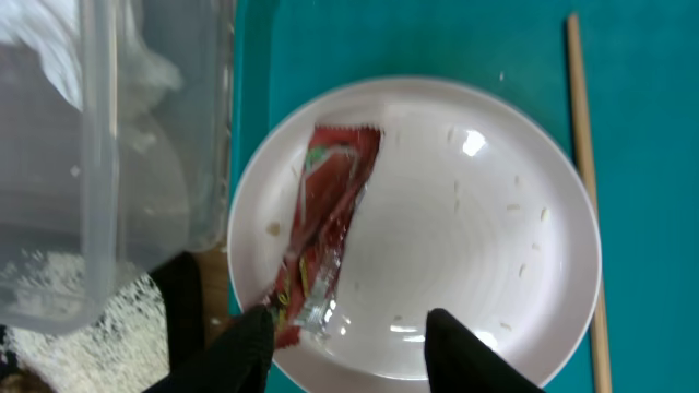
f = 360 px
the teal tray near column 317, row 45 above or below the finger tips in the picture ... Above.
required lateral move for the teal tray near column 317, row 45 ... Left.
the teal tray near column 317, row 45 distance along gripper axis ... 5.3 in.
